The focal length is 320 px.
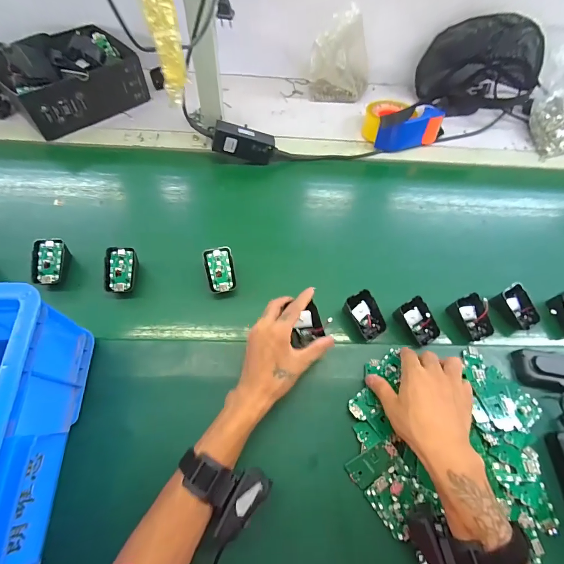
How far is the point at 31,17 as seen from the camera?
122.9 cm

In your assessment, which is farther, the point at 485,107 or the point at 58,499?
the point at 485,107

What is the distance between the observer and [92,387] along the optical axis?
0.414 meters

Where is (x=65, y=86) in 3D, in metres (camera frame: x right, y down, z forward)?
(-0.405, -0.367, 0.594)

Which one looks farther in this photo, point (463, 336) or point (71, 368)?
point (463, 336)

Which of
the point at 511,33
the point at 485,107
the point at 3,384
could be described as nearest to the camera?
the point at 3,384

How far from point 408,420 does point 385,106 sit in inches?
25.33

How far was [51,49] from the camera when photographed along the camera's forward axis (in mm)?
658

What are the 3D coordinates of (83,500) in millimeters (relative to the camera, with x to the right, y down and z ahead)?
(-232, 256, 372)

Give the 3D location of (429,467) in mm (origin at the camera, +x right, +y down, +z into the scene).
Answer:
(146, 184, 316)

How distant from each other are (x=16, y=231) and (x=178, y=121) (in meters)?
0.382

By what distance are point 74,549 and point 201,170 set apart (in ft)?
2.183

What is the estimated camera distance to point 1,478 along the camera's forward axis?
265 millimetres

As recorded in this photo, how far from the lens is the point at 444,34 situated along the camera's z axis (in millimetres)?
709

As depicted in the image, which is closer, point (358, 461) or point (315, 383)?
point (358, 461)

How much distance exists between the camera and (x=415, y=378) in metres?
0.362

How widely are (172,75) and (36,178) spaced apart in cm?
56.2

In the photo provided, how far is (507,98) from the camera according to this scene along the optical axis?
754mm

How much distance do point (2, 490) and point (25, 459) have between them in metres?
0.028

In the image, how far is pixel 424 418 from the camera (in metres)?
0.334

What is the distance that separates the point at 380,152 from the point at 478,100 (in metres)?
0.328

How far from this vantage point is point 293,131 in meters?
0.709

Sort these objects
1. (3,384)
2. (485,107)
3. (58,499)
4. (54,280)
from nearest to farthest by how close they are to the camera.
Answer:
1. (3,384)
2. (58,499)
3. (54,280)
4. (485,107)
